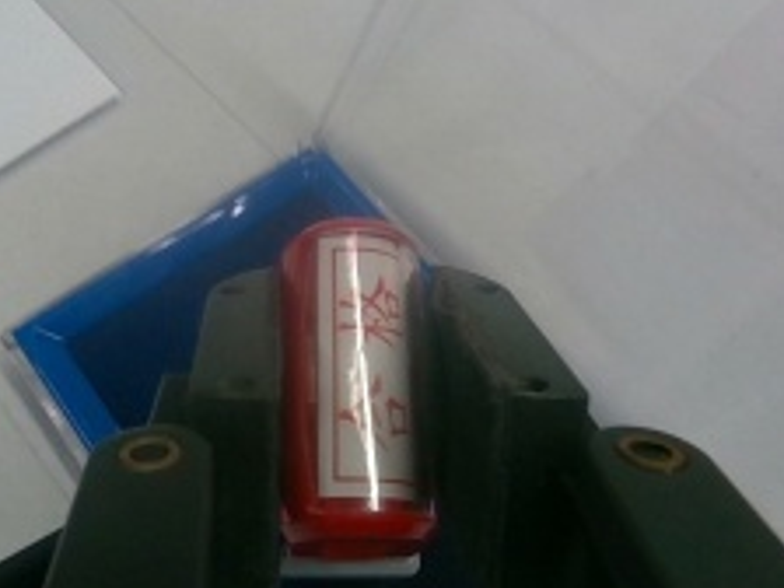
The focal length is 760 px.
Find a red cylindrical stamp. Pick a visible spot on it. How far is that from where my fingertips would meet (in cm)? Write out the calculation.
Where the fingertips would meet: at (346, 334), depth ≈ 11.2 cm
Red cylindrical stamp: at (355, 505), depth ≈ 8.5 cm
Forward = object depth − fingertip depth = 8.5 − 11.2 = -2.7 cm
Right of the fingertips ≈ -0.1 cm
Down from the fingertips ≈ 1.8 cm
Distance = √(forward² + right² + down²) = √((-2.7)² + (-0.1)² + 1.8²) = 3.2 cm
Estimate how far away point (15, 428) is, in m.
0.167
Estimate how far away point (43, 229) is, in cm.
18.9
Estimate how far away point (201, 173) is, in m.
0.198
